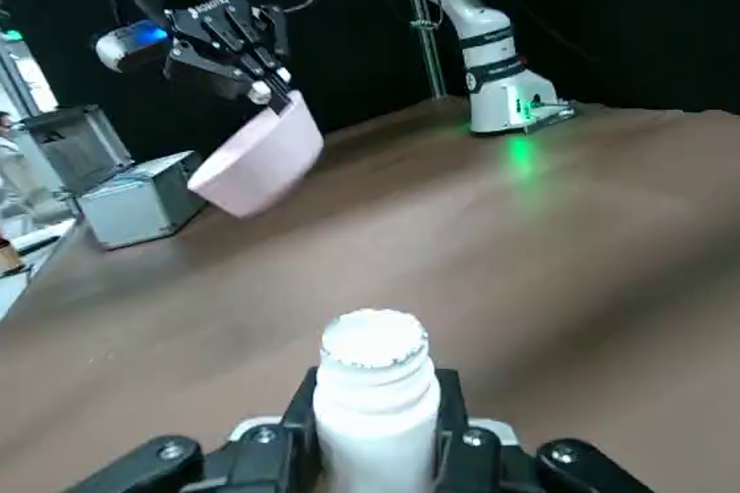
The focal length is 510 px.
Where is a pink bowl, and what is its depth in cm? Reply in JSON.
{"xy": [262, 157], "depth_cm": 36.3}
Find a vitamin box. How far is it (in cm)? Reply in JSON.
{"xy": [378, 426], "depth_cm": 12.2}
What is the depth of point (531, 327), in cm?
45.5
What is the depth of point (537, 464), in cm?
10.2
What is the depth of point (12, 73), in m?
1.233
